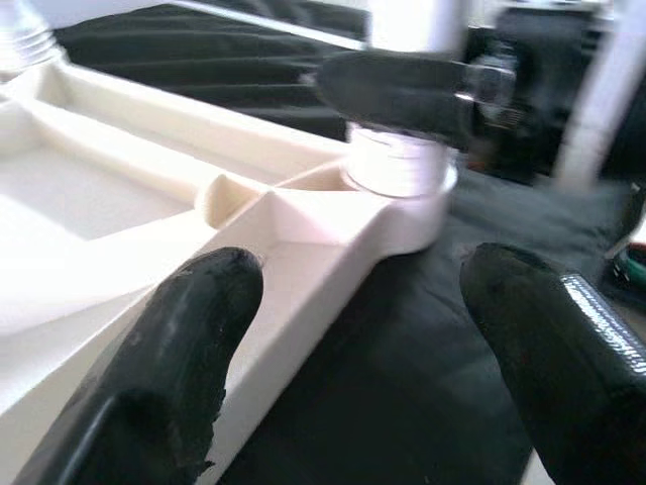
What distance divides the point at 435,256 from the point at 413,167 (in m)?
0.054

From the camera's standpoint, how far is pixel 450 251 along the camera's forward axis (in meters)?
0.216

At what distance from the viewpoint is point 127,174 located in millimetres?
243

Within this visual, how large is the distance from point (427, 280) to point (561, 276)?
132 mm

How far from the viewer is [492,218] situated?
23.4cm

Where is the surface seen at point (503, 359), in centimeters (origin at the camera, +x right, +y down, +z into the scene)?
(3.6, 2.4, 8.4)

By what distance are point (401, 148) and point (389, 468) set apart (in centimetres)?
12.5

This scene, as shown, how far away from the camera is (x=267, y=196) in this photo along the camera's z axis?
0.641 feet

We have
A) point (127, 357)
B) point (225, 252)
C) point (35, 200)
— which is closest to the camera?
point (127, 357)

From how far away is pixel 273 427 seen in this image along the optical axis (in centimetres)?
15.3

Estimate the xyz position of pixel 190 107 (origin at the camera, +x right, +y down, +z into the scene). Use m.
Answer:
(-0.085, -0.084, 0.253)

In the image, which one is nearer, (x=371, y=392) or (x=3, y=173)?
(x=371, y=392)

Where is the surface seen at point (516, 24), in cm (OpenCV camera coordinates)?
(5.7, -6.5, 12.2)

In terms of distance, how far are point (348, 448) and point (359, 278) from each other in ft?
0.255

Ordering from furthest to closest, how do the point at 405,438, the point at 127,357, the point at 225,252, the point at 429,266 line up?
the point at 429,266, the point at 405,438, the point at 225,252, the point at 127,357

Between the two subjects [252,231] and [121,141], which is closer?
[252,231]

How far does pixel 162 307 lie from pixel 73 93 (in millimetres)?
302

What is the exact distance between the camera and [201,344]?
0.222 feet

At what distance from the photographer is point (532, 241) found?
0.221 m

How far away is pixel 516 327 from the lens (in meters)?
0.076

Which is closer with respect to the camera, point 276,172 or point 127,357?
point 127,357

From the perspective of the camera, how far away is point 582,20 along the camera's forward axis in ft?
0.349

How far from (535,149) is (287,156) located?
0.139 metres
